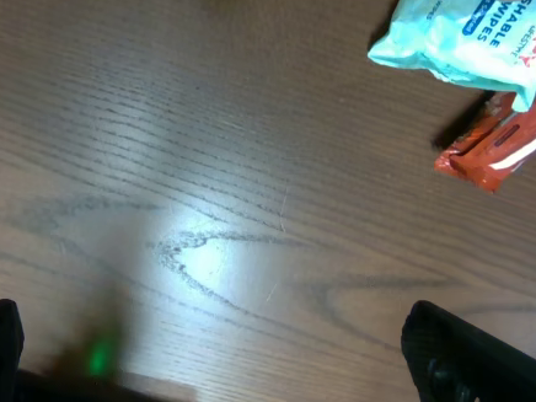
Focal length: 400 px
In the image, does the teal pack appear to the left of the gripper?
Answer: Nope
In what sideways direction, relative to this photo, does the white strip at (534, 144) have to be moved to line up with the gripper?
Answer: left
With respect to the white strip, does the teal pack appear down or up in the frame?
Answer: up
